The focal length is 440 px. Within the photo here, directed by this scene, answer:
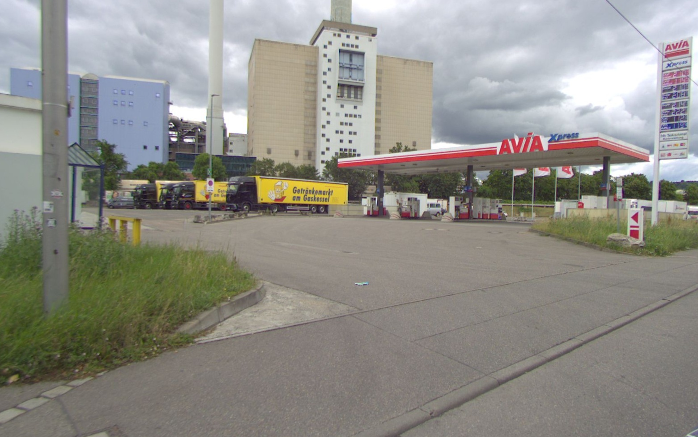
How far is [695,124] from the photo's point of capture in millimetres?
22894

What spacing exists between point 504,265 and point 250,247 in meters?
8.13

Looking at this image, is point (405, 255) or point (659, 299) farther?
point (405, 255)

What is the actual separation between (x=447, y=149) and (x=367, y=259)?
937 inches

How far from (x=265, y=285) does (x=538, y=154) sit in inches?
1167

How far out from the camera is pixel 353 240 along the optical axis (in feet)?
59.1

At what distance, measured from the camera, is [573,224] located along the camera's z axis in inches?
801

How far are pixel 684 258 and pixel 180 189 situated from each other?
5266 centimetres

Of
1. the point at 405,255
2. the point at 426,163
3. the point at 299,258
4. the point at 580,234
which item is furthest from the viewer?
the point at 426,163

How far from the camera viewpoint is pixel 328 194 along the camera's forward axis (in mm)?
56175

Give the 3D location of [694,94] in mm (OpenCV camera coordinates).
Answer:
(17642, -6062, 22818)

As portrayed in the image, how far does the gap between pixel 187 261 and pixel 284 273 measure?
2.30 metres

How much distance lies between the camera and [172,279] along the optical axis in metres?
5.31

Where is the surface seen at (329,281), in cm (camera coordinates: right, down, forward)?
(-36, 110, 811)

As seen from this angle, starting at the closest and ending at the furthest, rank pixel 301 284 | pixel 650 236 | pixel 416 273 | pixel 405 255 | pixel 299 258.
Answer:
1. pixel 301 284
2. pixel 416 273
3. pixel 299 258
4. pixel 405 255
5. pixel 650 236

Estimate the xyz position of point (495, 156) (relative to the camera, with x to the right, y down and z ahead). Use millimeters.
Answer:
(11246, -4559, 34056)

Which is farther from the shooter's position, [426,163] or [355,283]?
[426,163]

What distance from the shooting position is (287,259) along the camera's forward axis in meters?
11.5

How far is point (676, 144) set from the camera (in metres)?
23.3

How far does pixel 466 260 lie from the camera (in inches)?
481

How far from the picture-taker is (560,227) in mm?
20539

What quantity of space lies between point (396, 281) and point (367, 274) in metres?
1.00

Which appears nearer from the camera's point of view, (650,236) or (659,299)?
(659,299)
